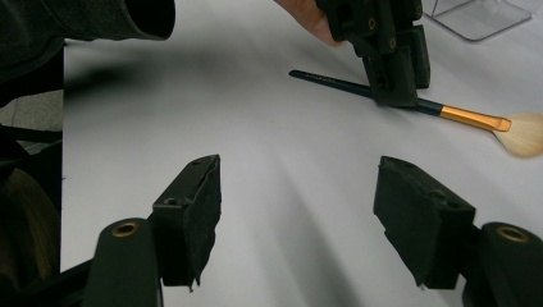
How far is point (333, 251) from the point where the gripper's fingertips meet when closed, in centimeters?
5.7

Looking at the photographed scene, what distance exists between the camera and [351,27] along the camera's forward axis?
0.131 m

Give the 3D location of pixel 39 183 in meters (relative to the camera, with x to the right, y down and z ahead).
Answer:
(-0.275, 0.036, 0.328)

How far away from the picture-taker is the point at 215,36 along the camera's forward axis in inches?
10.94

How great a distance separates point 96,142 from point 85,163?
0.020 metres

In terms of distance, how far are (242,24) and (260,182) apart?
0.607ft

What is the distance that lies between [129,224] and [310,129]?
0.455ft

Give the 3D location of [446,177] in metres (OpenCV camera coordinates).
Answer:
(0.097, 0.013, 0.153)

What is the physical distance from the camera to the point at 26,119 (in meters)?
1.251

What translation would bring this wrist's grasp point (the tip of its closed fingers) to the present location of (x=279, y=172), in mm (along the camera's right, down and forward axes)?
(-3, 5, 62)

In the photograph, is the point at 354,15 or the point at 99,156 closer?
the point at 354,15

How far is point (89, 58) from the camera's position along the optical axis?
0.298 meters

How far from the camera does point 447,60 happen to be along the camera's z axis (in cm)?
20.2

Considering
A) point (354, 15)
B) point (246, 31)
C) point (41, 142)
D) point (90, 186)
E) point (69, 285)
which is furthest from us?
point (41, 142)

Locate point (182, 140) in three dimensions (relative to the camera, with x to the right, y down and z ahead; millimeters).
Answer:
(-65, -10, 206)

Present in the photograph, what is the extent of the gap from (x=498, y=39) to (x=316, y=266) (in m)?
0.214

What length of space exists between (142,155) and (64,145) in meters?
0.078

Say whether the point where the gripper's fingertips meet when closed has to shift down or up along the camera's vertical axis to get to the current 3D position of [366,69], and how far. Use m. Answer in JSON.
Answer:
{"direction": "up", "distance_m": 0.058}

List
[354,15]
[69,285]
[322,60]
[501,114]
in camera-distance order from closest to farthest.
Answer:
[69,285], [354,15], [501,114], [322,60]

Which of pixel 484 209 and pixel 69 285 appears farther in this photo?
pixel 484 209

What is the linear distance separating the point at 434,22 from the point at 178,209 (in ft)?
0.839

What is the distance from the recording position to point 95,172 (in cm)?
20.3

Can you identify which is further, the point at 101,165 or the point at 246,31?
the point at 246,31

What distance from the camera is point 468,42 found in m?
0.208

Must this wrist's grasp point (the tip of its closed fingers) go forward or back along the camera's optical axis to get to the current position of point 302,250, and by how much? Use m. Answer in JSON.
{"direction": "forward", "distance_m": 0.033}

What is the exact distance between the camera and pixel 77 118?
0.798 feet

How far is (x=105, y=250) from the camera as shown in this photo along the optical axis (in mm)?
61
